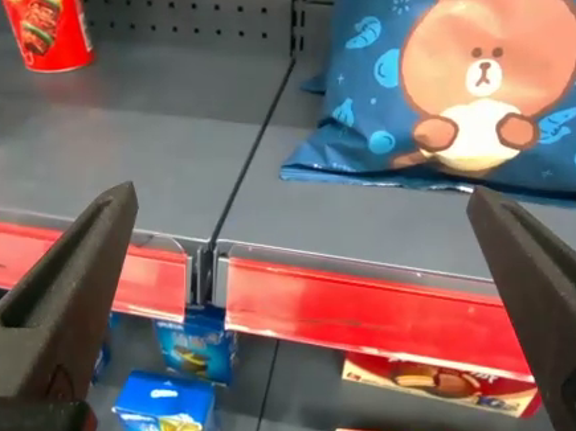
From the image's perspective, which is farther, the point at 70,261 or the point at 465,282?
the point at 465,282

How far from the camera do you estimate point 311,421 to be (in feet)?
1.770

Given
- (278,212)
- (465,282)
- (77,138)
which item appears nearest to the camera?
(465,282)

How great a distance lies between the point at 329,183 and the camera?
0.262 m

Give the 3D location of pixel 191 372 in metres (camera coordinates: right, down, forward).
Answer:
(-0.127, 0.205, 0.562)

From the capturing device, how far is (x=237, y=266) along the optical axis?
220 mm

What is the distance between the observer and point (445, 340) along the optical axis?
0.214 metres

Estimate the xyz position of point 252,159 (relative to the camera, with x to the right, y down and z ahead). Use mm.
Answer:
(-24, -37, 283)

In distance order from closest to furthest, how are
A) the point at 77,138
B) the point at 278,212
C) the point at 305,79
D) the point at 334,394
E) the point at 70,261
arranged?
the point at 70,261 → the point at 278,212 → the point at 77,138 → the point at 305,79 → the point at 334,394

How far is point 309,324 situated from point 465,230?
97mm

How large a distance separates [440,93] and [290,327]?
0.141 metres

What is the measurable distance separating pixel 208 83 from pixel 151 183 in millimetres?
142

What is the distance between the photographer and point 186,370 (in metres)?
0.561

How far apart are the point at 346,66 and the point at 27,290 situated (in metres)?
0.206

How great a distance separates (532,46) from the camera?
0.205m

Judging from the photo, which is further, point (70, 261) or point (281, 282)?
point (281, 282)

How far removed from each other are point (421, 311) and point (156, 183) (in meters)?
0.168

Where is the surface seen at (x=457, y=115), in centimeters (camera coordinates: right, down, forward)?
(8.5, -5.0, 22.0)

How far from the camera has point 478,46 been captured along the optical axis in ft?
0.691

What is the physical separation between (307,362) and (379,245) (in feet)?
1.371

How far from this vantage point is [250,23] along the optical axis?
16.43 inches

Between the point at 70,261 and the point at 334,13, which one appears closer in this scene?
the point at 70,261

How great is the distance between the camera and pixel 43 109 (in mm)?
337
